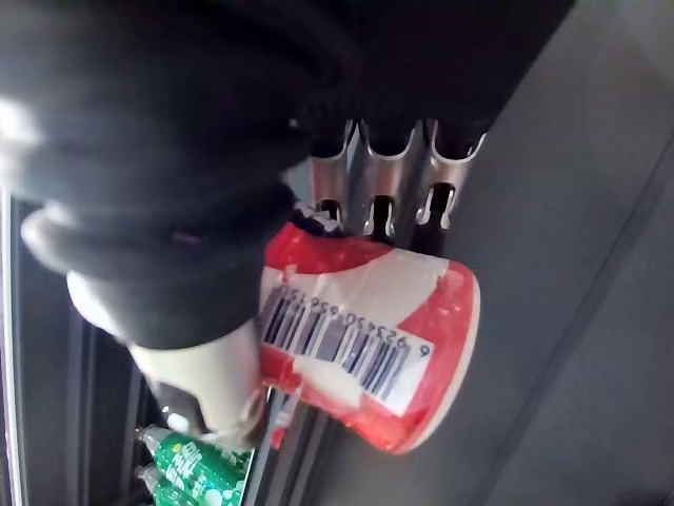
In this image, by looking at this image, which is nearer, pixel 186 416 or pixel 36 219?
pixel 36 219

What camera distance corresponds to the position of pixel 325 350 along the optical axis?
0.297ft

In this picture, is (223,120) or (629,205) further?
(629,205)

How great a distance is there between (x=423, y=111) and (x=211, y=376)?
82 mm

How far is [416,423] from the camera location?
0.083 m

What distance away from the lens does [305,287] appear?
0.097m

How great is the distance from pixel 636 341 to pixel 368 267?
19.51 inches

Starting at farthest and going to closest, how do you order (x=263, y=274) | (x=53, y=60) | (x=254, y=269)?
(x=263, y=274), (x=254, y=269), (x=53, y=60)

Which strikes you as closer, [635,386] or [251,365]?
[251,365]

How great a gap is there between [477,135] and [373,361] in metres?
0.076

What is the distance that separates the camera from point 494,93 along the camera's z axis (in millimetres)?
72

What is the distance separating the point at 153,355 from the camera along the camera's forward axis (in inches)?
2.95

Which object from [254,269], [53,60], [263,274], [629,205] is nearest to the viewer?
[53,60]

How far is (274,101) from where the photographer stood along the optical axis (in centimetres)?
5.3

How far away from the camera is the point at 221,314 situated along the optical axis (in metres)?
0.072

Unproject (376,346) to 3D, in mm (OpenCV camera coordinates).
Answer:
(13, 22, 87)

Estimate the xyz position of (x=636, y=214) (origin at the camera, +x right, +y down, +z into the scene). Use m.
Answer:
(0.381, -0.062, 0.390)

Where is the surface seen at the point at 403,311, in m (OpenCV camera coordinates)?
(0.021, 0.013, 0.088)

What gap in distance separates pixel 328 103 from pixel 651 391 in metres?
0.560

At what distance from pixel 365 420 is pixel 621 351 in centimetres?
49.5

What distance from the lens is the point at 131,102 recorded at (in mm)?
43

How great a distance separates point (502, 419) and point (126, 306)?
0.566 m

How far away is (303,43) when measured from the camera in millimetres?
51
